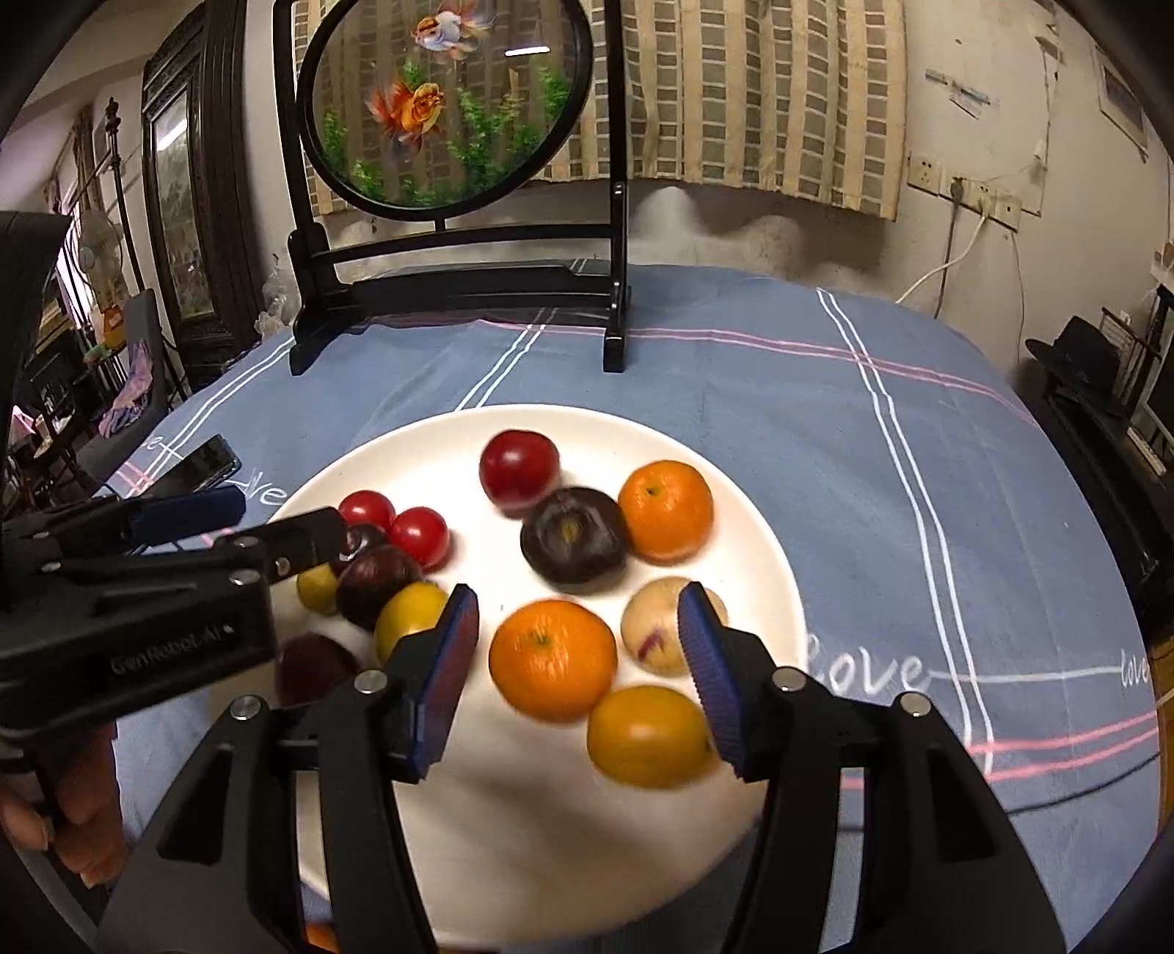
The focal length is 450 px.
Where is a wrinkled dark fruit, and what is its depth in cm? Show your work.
Position in the image: (577, 538)
Opposite edges: (526, 559), (621, 512)
Span in pixels = sqrt((621 - 526)**2 + (559 - 512)**2) = 106 px
True span ~ 4.6 cm
Distance = focal length * true span / span in pixels = 450 * 4.6 / 106 = 19.5 cm
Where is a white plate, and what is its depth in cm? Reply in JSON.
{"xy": [523, 846], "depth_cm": 11.7}
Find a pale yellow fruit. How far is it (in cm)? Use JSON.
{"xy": [646, 733], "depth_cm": 11.9}
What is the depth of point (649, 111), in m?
0.685
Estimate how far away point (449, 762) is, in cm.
14.2
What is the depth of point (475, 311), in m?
0.446
